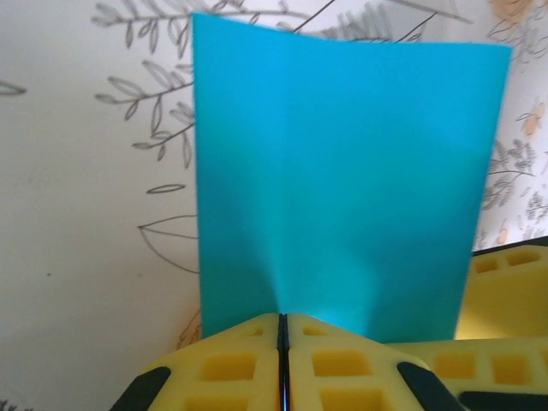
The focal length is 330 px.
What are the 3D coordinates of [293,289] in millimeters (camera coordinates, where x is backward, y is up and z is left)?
(-94, -24, -5)

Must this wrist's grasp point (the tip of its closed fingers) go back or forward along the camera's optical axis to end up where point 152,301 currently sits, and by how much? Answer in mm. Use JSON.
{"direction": "back", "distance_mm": 19}

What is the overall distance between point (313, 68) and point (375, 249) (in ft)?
0.180

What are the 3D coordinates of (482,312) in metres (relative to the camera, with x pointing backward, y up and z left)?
(-0.122, -0.039, -0.076)

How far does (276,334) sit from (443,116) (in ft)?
0.247

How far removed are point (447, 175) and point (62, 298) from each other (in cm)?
10.3

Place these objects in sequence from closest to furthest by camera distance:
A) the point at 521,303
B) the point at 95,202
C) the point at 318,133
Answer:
the point at 95,202 < the point at 318,133 < the point at 521,303

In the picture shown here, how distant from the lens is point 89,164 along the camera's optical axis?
6.1cm

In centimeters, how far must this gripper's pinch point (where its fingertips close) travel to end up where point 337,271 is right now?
2.3

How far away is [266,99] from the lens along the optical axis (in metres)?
0.077

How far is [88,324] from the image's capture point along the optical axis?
0.221ft

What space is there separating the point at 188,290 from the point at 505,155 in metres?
0.163

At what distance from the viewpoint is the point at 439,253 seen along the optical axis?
0.108 meters

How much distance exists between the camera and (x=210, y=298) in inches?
3.25

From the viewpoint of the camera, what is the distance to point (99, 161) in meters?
0.062

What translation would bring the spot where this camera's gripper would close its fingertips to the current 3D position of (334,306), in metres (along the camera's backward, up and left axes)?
(-0.008, 0.004, -0.016)

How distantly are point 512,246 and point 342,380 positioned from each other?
10.9 centimetres

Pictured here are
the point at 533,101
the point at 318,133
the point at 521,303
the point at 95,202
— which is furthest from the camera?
the point at 533,101

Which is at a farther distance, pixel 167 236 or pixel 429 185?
pixel 429 185

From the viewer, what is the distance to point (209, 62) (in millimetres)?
70

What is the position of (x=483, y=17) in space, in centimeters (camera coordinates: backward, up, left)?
(-12.5, 7.1, -7.8)

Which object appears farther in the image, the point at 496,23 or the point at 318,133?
the point at 496,23

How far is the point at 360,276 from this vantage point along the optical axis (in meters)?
0.102

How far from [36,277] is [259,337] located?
1.81 inches

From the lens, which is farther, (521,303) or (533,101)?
(533,101)

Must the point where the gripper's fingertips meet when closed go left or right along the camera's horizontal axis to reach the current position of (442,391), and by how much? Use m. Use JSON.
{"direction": "right", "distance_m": 0.026}

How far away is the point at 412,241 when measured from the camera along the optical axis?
0.341 feet
